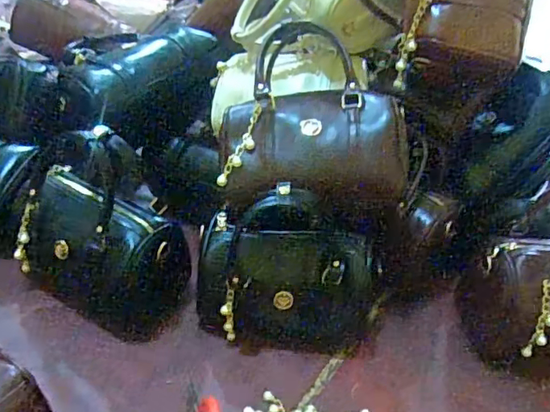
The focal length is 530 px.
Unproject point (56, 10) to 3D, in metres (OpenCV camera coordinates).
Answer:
(-0.434, -0.390, 1.063)

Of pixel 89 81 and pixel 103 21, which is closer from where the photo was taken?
pixel 89 81

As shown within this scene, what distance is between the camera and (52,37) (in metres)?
1.08

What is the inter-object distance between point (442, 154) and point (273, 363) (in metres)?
0.36

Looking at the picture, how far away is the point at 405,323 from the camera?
71.7cm

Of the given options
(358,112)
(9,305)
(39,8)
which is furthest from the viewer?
(39,8)

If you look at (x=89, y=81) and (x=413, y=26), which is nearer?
(x=413, y=26)

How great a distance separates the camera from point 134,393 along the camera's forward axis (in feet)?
2.03

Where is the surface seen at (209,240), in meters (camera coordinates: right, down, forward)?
(-0.080, 0.042, 0.657)

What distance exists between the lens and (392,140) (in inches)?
26.80

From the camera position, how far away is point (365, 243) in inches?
27.64

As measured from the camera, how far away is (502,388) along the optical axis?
67.7 cm

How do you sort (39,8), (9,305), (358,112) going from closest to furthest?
(358,112) → (9,305) → (39,8)

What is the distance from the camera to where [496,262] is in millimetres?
688

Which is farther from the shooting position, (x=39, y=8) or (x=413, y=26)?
(x=39, y=8)

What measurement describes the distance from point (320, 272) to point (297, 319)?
69mm

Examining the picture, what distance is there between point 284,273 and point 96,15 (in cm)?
72.9

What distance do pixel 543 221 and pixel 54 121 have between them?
2.411 feet

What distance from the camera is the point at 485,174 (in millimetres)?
778

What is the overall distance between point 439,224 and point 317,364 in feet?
0.84

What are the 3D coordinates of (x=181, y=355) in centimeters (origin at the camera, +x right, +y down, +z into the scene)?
(-11.8, 18.8, 67.3)

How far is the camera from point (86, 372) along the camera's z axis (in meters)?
0.63

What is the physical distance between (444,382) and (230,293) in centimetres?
29.7
